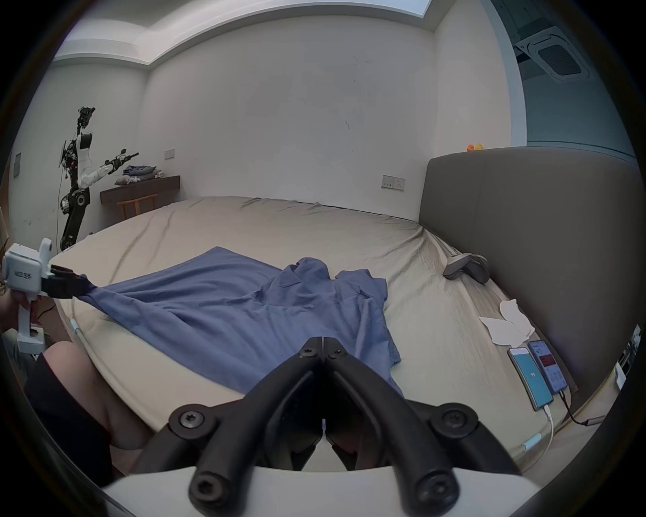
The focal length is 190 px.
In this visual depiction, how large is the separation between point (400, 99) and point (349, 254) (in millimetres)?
1333

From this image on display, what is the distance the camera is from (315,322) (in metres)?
0.290

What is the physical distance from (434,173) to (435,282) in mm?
948

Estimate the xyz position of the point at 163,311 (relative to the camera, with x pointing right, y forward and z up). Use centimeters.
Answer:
(-28.2, 25.1, -9.3)

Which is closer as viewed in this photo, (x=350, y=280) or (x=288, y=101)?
(x=350, y=280)

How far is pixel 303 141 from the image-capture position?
4.112 ft

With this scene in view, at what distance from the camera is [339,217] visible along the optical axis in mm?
1111

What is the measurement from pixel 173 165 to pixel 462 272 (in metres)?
2.430

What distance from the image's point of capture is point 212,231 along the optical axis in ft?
2.303

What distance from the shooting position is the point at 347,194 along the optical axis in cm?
138.1

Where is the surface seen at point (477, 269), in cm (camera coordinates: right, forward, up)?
(52.0, 50.6, -3.7)

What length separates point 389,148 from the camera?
119.4cm

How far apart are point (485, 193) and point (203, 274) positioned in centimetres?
99.3

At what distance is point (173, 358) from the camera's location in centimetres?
20.1

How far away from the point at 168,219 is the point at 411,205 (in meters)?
1.633

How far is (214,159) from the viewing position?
53.78 inches

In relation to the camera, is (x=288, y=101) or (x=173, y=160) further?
(x=173, y=160)

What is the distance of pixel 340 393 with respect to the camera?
71 millimetres

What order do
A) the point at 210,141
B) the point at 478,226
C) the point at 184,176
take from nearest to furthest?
the point at 478,226 < the point at 210,141 < the point at 184,176

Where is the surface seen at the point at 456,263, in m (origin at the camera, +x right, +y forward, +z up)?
(0.403, 0.489, -0.015)

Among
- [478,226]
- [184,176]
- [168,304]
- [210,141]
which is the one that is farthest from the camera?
[184,176]

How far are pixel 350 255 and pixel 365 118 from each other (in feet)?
3.798

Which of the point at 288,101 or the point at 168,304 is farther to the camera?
the point at 288,101
